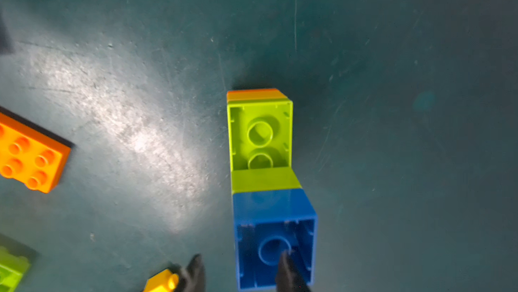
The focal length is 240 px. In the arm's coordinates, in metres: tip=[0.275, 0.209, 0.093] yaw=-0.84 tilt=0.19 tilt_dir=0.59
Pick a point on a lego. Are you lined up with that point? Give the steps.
Lego: at (3, 145)
Going straight down, the gripper lands at: (237, 268)
Offset right in the picture ≈ -0.151 m
Offset up in the picture ≈ 0.024 m
Picture right, in the arm's axes = (cos(yaw), sin(yaw)) = (cos(-0.84), sin(-0.84)) = (0.667, -0.745)
Picture up, in the arm's axes = (-sin(yaw), cos(yaw)) = (0.745, 0.667)
Move = offset right · picture right + offset up · picture up = -0.151 · (0.667, -0.745) + 0.024 · (0.745, 0.667) = (-0.083, 0.129) m
New position = tip + move = (0.275, 0.209) + (-0.083, 0.129) = (0.192, 0.338) m
Distance to move = √((-0.083)² + 0.129²) = 0.153 m
Lined up (within 0.02 m)? 0.153 ≥ 0.02, so no
